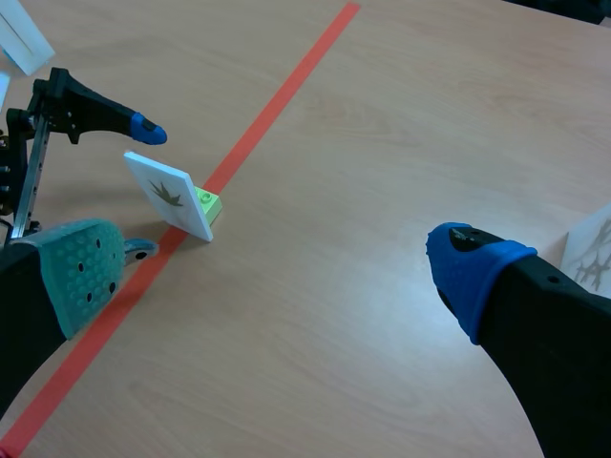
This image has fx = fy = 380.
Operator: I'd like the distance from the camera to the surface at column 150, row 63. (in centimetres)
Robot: 47
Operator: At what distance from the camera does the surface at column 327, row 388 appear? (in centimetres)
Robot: 29
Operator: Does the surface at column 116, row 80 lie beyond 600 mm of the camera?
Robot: no
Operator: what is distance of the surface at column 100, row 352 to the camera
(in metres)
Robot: 0.31
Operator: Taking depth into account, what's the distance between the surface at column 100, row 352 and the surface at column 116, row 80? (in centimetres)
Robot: 33
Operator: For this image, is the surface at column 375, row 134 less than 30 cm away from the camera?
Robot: no
